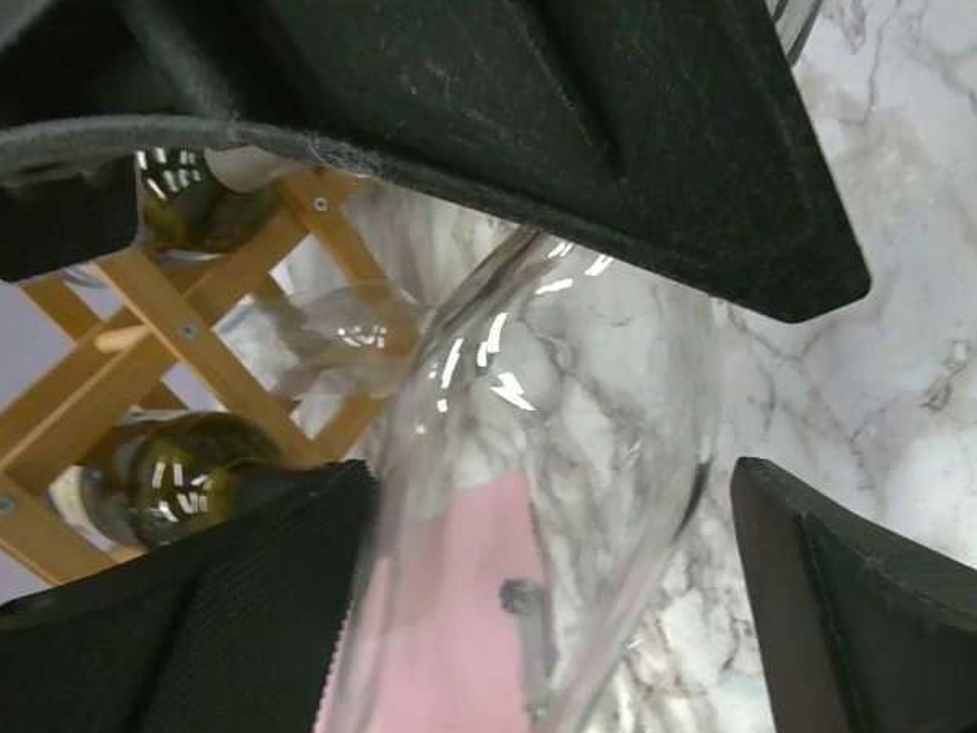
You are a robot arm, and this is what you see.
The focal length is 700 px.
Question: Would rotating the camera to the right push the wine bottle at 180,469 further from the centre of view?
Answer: yes

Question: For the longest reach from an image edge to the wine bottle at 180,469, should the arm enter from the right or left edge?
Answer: right

